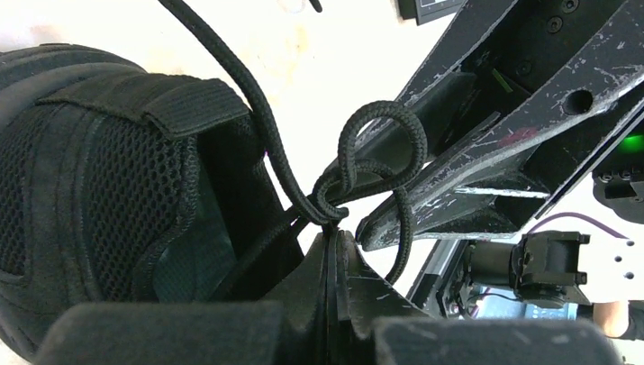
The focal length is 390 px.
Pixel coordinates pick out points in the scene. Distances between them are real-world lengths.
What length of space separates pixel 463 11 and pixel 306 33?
0.151 meters

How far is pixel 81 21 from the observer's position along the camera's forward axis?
0.538ft

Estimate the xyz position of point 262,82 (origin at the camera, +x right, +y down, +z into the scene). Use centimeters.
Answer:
(-3.7, -6.2, 24.3)

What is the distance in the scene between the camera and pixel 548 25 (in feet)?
0.446

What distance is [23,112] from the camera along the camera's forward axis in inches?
3.83

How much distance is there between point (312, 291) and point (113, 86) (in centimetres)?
6.3

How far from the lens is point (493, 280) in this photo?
497mm

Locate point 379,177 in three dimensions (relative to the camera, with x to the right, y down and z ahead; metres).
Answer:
(0.020, -0.002, 0.137)

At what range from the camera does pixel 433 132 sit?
15.2 cm

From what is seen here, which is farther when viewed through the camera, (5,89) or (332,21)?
(332,21)

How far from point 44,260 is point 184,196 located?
39 millimetres

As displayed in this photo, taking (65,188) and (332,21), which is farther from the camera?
(332,21)

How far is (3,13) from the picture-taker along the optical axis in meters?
0.145

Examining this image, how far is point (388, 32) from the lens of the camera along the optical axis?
362mm

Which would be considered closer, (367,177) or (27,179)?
(27,179)

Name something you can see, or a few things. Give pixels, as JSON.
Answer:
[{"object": "lace", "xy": [258, 99]}]

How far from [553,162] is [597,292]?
348mm

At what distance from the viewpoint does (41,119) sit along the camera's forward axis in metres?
0.091
